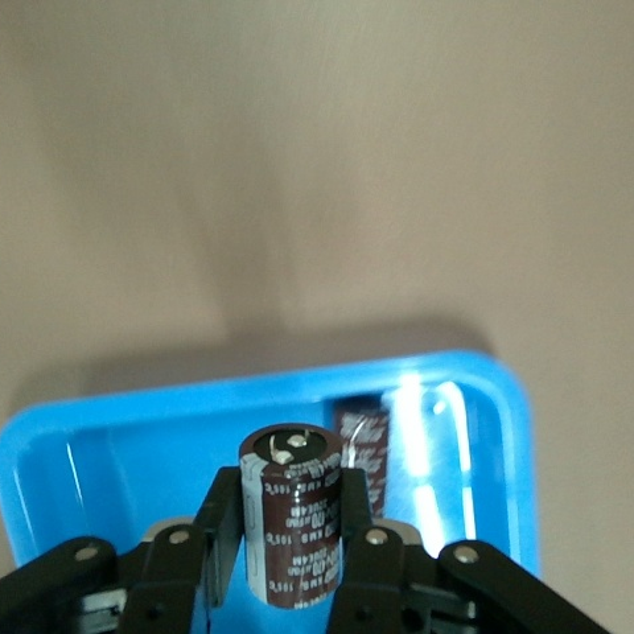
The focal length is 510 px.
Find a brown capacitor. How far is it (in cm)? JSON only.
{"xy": [293, 528], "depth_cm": 14.1}
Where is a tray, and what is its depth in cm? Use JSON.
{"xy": [94, 462], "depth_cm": 27.4}
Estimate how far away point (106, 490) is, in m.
0.28
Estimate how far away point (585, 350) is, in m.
0.26
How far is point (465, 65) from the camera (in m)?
0.24
